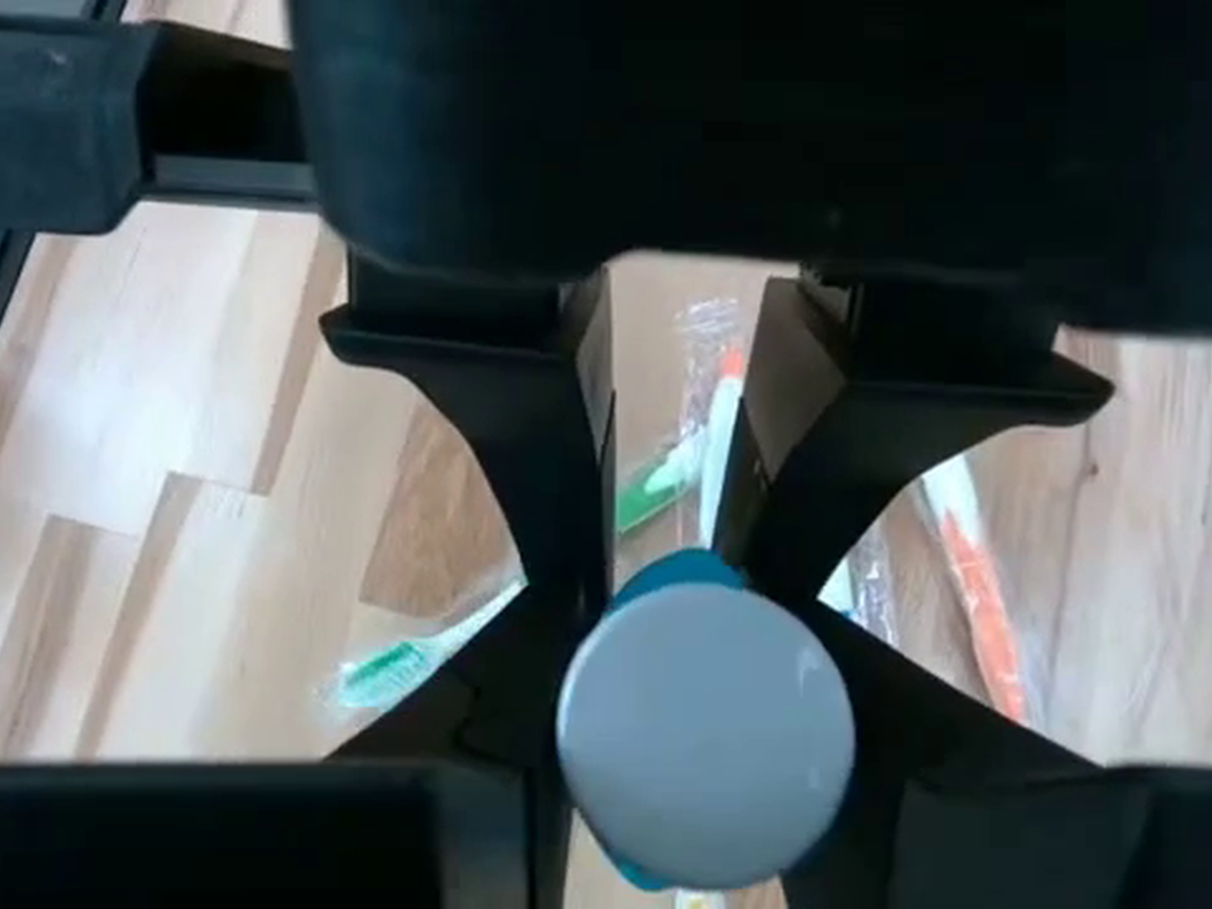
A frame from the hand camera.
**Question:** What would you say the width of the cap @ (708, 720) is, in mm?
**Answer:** The cap @ (708, 720): about 23 millimeters.

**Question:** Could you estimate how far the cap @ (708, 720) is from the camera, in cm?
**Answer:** Its depth is about 6.5 centimeters.

